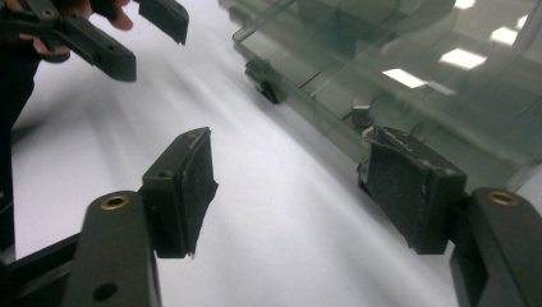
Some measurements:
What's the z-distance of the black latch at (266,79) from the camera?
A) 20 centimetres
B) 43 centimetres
A
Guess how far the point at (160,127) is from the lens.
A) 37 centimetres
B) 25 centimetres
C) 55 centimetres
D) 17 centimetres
B
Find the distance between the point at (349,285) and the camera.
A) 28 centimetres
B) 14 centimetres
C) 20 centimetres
B
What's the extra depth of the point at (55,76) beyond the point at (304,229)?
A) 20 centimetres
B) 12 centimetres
A
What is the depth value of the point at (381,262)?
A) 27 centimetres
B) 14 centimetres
B
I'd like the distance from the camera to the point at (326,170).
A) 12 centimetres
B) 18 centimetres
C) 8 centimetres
B
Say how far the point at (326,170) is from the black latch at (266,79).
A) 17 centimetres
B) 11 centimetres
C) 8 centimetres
C
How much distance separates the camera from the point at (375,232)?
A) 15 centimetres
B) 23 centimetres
A
